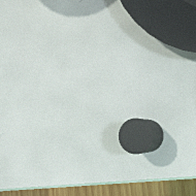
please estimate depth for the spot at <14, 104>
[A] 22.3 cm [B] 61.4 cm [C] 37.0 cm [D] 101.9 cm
C
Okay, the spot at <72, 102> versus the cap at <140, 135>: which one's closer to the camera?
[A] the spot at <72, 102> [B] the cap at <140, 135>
B
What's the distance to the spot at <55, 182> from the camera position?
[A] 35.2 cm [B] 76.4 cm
A
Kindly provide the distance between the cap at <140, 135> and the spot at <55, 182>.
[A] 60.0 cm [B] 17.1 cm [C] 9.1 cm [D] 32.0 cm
C
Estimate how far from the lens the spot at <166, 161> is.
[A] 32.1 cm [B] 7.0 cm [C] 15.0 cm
A
